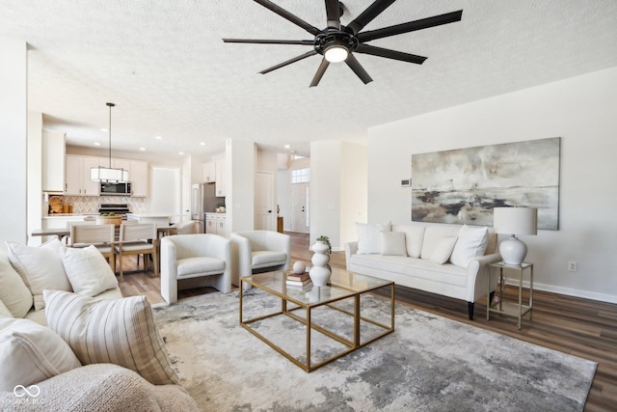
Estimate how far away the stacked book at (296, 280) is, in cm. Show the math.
Edge pixels: (285, 280), (310, 279)
Real size ≈ 22.8 cm
Size in pixels = √((310 - 285)² + (280 - 279)²) = 25 px
Focal length ≈ 290 px
Depth = focal length · real size / size in pixels = 290 · 22.8 / 25 = 264.5 cm
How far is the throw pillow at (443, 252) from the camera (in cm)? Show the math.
Edge pixels: (450, 236), (437, 263)
Real size ≈ 35.1 cm
Size in pixels = √((450 - 437)² + (263 - 236)²) = 30 px
Depth = focal length · real size / size in pixels = 290 · 35.1 / 30 = 339.3 cm
